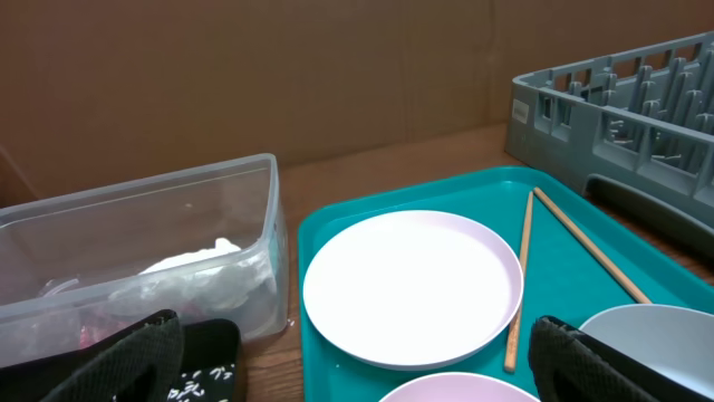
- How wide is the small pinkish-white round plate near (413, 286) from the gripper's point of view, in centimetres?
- 17.9 cm
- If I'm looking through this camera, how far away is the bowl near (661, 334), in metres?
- 0.220 m
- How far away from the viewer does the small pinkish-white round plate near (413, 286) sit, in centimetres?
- 32.7 cm
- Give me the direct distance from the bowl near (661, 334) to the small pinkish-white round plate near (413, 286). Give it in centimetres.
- 17.3 cm
